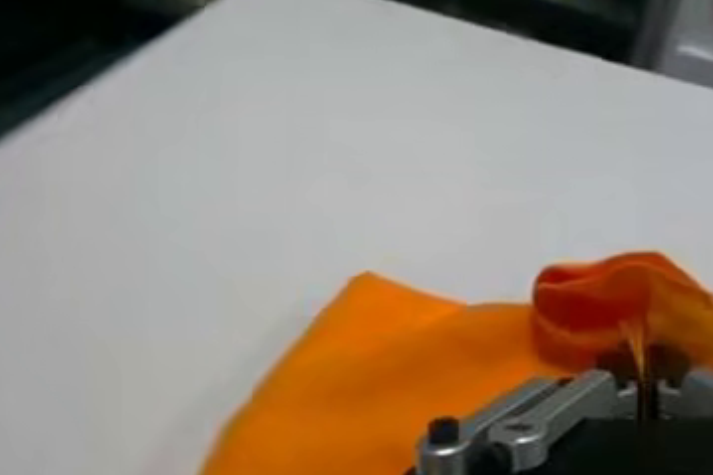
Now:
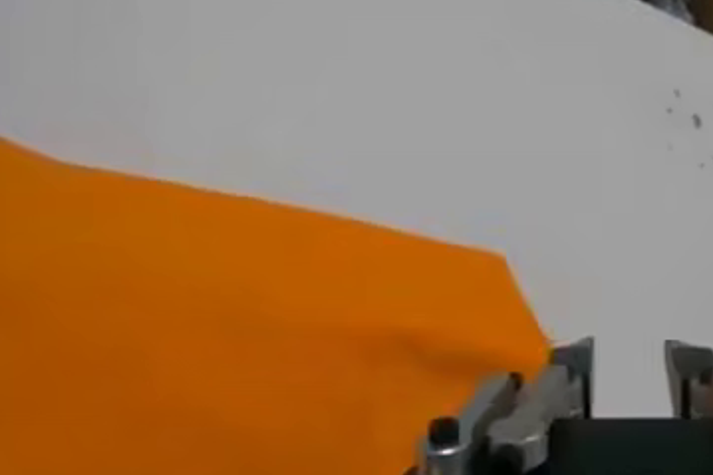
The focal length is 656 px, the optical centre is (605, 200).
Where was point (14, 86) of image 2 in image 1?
out of view
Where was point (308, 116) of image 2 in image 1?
out of view
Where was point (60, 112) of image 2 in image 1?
out of view
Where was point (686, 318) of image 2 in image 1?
out of view
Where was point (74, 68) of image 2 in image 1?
out of view
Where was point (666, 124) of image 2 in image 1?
out of view
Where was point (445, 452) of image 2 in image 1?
on the gripper
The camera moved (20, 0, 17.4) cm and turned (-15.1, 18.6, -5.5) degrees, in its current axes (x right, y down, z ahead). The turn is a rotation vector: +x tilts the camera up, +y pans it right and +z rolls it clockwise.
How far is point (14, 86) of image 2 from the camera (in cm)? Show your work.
Match in image 1: out of view, so can't triangulate
Depth by eye ~ 26.6 cm
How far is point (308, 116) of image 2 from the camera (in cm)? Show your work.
Match in image 1: out of view, so can't triangulate
Depth by eye ~ 33.9 cm
